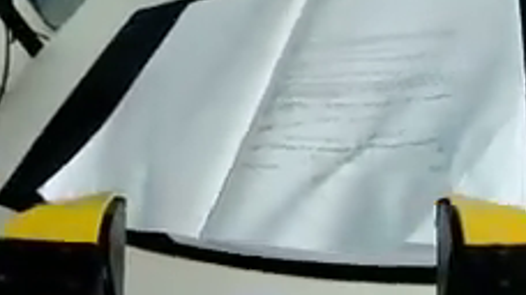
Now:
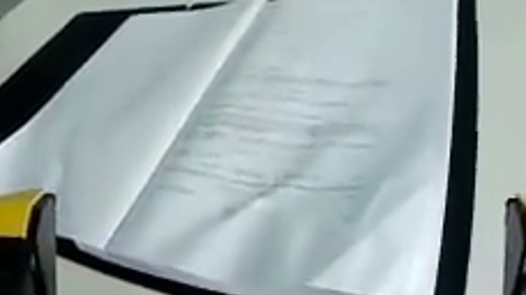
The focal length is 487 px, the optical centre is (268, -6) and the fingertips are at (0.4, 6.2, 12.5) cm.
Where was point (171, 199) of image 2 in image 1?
[259, 176]
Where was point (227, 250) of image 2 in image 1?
[321, 219]
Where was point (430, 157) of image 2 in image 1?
[507, 98]
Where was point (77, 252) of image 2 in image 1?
[171, 244]
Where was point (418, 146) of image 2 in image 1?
[495, 88]
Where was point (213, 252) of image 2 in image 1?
[307, 223]
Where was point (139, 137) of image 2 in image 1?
[218, 120]
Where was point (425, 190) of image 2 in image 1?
[508, 130]
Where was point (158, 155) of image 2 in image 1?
[239, 136]
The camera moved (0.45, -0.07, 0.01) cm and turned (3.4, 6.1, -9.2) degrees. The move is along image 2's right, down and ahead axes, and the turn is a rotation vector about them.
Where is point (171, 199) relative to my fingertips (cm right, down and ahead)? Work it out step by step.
Same point in image 1: (259, 176)
Lens distortion: too large to triangulate
Depth ≈ 27.7 cm
Right of the camera ≈ -5.9 cm
Down from the camera ≈ 12.7 cm
From the fingertips = (right, down, depth) - fingertips = (-5.9, 12.7, 27.7) - (0.4, 6.2, 12.5) = (-6.3, 6.5, 15.2) cm
Between the fingers? no
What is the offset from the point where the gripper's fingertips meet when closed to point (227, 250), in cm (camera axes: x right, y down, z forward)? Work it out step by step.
Same point in image 1: (321, 219)
Lens distortion: too large to triangulate
Depth ≈ 23.3 cm
Right of the camera ≈ -2.2 cm
Down from the camera ≈ 13.6 cm
From the fingertips = (right, down, depth) - fingertips = (-2.2, 13.6, 23.3) - (0.4, 6.2, 12.5) = (-2.6, 7.4, 10.8) cm
Between the fingers? no
